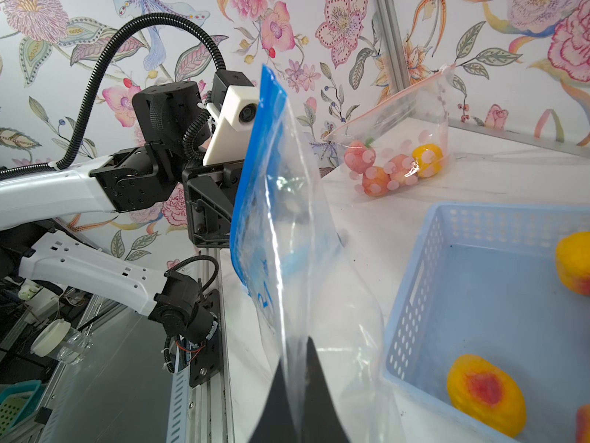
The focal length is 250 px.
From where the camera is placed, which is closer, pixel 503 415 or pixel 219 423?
pixel 503 415

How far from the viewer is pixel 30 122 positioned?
1.835ft

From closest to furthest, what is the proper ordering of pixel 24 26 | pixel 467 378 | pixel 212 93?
pixel 212 93, pixel 467 378, pixel 24 26

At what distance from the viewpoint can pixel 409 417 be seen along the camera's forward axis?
0.298 m

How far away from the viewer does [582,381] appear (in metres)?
0.249

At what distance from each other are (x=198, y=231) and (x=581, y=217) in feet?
1.379

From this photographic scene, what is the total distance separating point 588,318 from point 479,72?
18.80 inches

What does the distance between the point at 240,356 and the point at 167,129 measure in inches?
15.40

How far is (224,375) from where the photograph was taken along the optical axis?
465 mm

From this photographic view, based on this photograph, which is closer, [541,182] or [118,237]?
[541,182]

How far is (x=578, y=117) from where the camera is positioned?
0.414 m

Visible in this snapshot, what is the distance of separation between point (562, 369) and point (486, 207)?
0.593ft

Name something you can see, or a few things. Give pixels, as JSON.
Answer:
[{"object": "bag", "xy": [297, 229]}]

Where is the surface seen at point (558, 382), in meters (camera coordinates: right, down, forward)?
(0.269, 0.153, 0.257)

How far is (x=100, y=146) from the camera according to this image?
617 millimetres

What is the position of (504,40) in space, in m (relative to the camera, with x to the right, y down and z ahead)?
(0.395, -0.318, 0.451)

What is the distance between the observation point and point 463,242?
1.308ft

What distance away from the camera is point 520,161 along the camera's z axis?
1.490 ft
